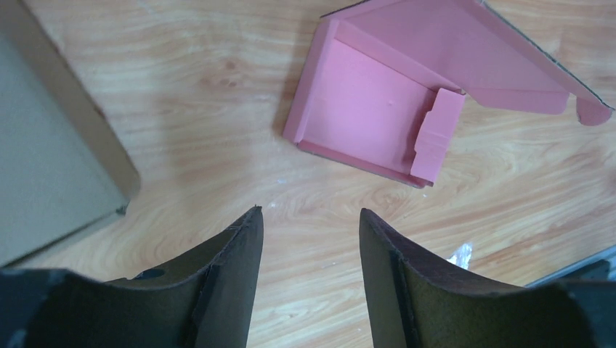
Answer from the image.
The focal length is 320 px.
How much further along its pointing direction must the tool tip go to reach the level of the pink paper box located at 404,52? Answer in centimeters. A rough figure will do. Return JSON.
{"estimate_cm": 12}
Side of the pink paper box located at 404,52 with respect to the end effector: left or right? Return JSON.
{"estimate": "right"}
